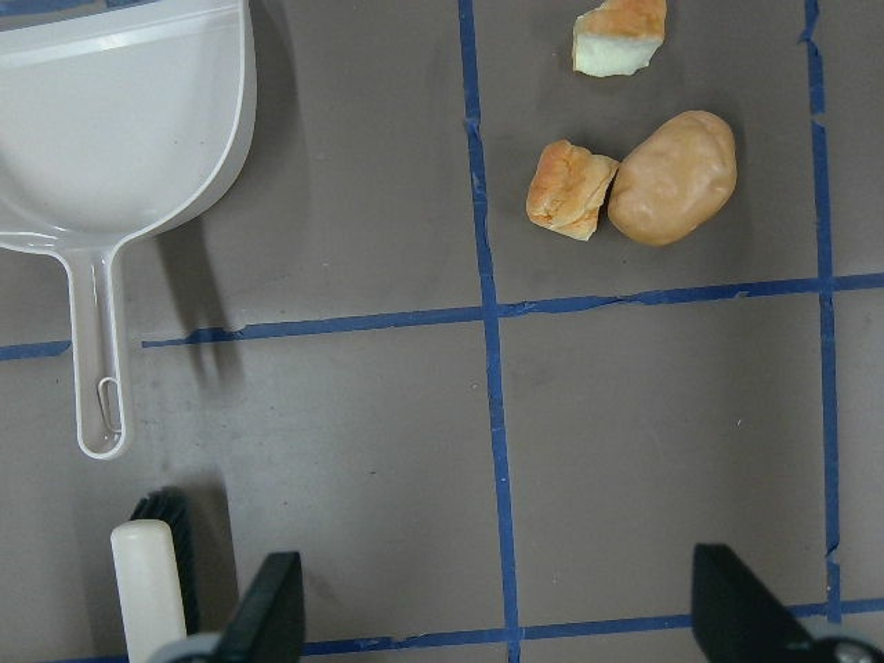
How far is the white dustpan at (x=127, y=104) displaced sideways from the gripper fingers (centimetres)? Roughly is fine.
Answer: left: 23 cm
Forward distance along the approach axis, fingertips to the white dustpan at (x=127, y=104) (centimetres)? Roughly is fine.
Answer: around 30 cm
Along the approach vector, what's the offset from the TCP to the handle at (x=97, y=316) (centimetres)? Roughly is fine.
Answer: around 23 cm
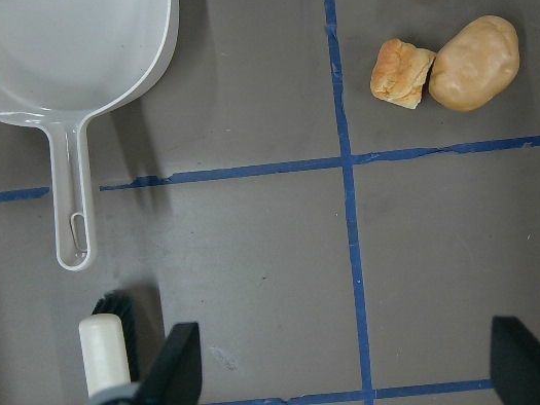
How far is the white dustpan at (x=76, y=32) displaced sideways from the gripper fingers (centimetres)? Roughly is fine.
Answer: left: 24 cm
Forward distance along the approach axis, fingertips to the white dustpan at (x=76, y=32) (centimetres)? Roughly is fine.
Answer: around 33 cm
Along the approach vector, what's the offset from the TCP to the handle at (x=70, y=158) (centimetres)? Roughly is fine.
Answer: around 25 cm
